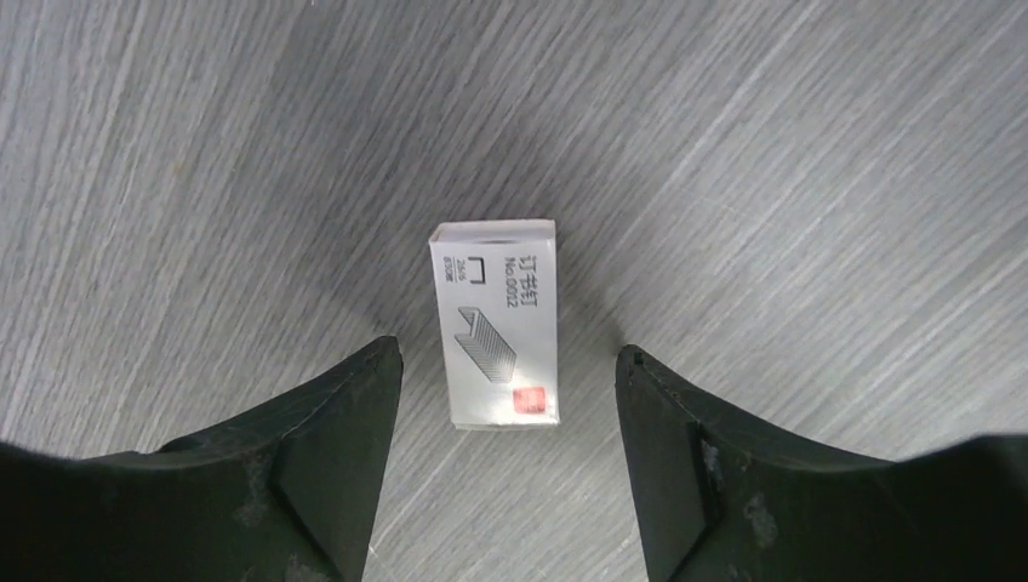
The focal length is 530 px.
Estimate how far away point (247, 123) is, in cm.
13.3
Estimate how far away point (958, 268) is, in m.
0.142
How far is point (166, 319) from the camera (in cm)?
15.7
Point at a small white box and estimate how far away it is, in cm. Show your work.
Position in the image: (495, 321)
Opposite edges: (491, 221), (497, 427)
Apparent span = sqrt((497 - 491)**2 + (427 - 221)**2) = 206 px
Actual span ~ 5.7 cm
Distance = focal length * actual span / apparent span = 530 * 5.7 / 206 = 14.7 cm
